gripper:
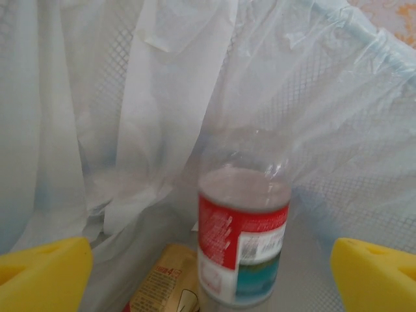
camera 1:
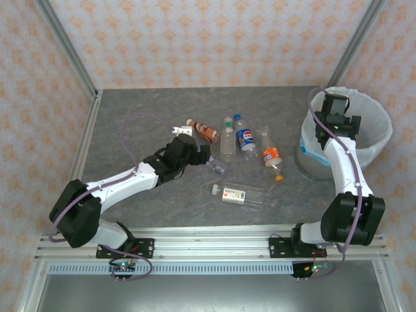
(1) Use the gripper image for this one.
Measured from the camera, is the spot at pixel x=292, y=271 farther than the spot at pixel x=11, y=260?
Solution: Yep.
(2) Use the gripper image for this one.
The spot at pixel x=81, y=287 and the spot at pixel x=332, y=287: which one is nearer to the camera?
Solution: The spot at pixel x=81, y=287.
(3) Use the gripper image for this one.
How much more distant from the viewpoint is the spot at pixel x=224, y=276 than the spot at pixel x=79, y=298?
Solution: Approximately 7.9 centimeters.
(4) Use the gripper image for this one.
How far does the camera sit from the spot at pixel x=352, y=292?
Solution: Approximately 8.1 centimeters.
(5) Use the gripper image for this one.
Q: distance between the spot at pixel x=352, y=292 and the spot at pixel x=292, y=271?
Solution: Approximately 13.1 centimeters.
